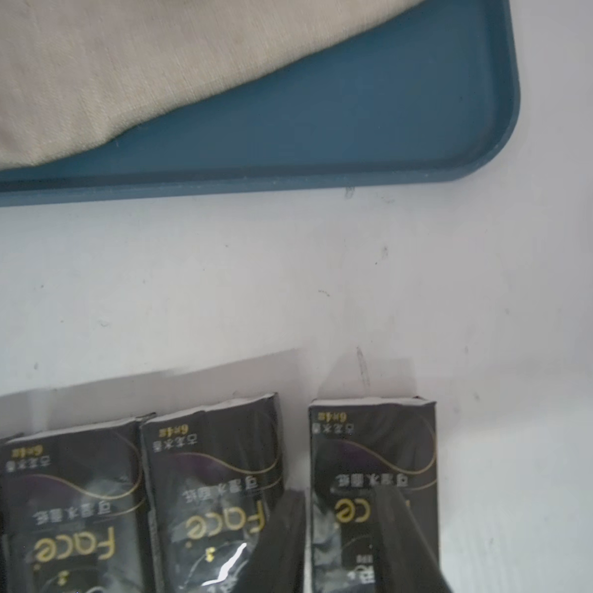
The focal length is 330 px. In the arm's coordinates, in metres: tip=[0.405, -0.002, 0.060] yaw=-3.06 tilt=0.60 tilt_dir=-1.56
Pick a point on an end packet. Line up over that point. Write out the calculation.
End packet: at (372, 451)
Spot straight below the gripper: (319, 468)
Offset right in the picture ≈ 0.019 m
Offset up in the picture ≈ 0.006 m
Picture right, in the arm's axes = (cos(yaw), sin(yaw)) = (cos(-3.06), sin(-3.06)) = (-0.997, -0.082)
Picture up, in the arm's axes = (-sin(yaw), cos(yaw)) = (0.082, -0.997)
Move = offset right × picture right + offset up × picture up = 0.019 × (-0.997, -0.082) + 0.006 × (0.082, -0.997) = (-0.018, -0.008) m
Goal = tip + move = (0.405, -0.002) + (-0.018, -0.008) = (0.387, -0.010) m
Length of the move = √((-0.018)² + (-0.008)²) = 0.01970 m
Lined up before the move (within 0.02 m)? 0.01970 < 0.02, so yes
